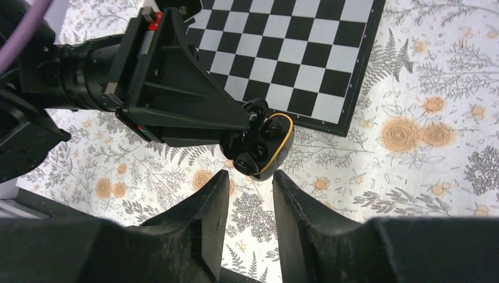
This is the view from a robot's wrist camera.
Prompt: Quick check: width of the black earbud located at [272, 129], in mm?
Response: My estimate is 16 millimetres.

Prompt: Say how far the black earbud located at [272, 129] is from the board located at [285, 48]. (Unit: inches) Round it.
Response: I get 9 inches.

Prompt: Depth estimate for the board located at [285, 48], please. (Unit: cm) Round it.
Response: 37 centimetres from the camera.

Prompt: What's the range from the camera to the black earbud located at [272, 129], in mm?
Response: That's 187 millimetres.

